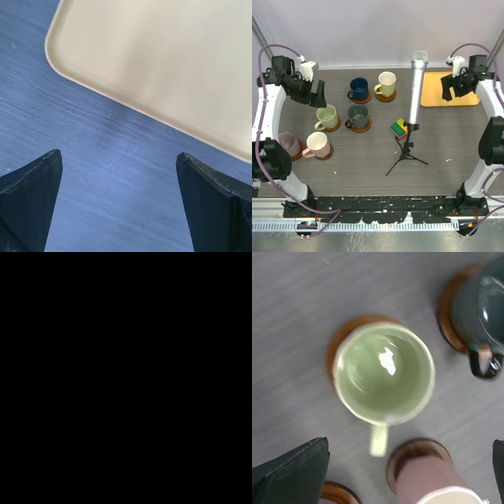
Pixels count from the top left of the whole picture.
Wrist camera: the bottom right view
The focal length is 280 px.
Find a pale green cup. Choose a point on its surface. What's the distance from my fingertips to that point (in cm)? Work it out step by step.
Where the fingertips would meet: pixel (409, 442), depth ≈ 14.9 cm
Pale green cup: pixel (384, 375), depth ≈ 32.9 cm
Ahead = object depth − fingertip depth = 32.9 − 14.9 = 18.0 cm
Right of the fingertips ≈ -3.2 cm
Down from the fingertips ≈ -5.8 cm
Straight-line distance = √(ahead² + right² + down²) = √(18.0² + (-3.2)² + (-5.8)²) = 19.2 cm
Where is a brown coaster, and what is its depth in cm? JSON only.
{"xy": [346, 327], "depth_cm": 31.4}
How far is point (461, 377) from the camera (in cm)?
36.1
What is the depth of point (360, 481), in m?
0.363
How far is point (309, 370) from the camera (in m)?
0.321
